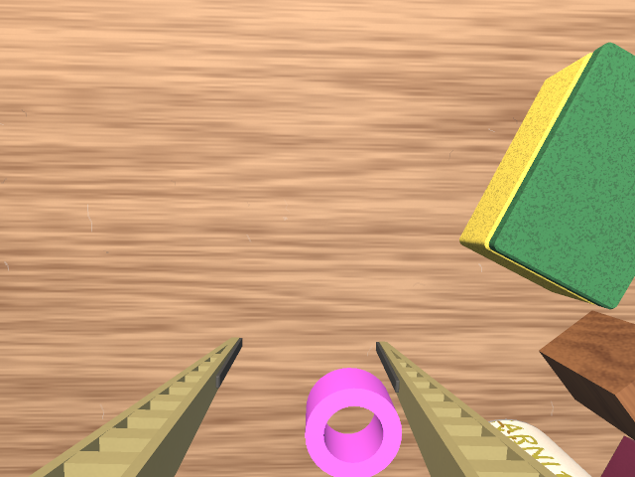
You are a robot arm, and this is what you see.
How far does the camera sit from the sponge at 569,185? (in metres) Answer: approx. 0.12 m
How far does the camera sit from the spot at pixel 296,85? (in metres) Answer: approx. 0.14 m
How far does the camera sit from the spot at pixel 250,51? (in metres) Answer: approx. 0.14 m
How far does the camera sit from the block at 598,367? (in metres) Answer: approx. 0.13 m
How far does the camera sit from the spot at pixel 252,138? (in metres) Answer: approx. 0.15 m
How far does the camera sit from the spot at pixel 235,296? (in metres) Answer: approx. 0.15 m
